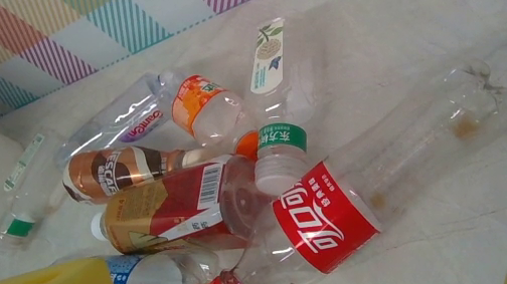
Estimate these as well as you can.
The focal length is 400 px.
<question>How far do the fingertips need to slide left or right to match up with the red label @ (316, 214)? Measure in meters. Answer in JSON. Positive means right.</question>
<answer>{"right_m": 0.007}</answer>
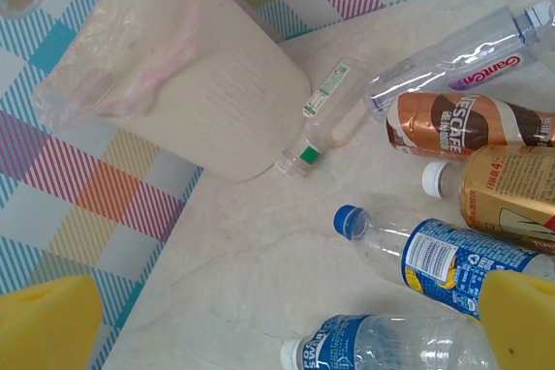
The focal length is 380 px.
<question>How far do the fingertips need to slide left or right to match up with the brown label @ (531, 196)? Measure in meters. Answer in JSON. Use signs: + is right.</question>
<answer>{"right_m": 0.148}</answer>
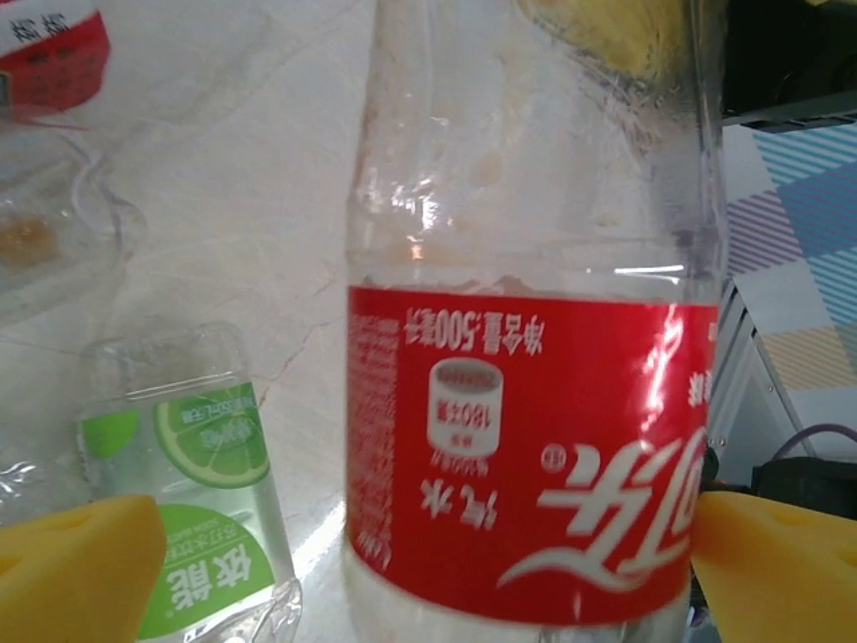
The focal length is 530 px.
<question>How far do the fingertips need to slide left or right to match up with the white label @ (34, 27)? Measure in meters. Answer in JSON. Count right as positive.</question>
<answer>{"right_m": -0.121}</answer>
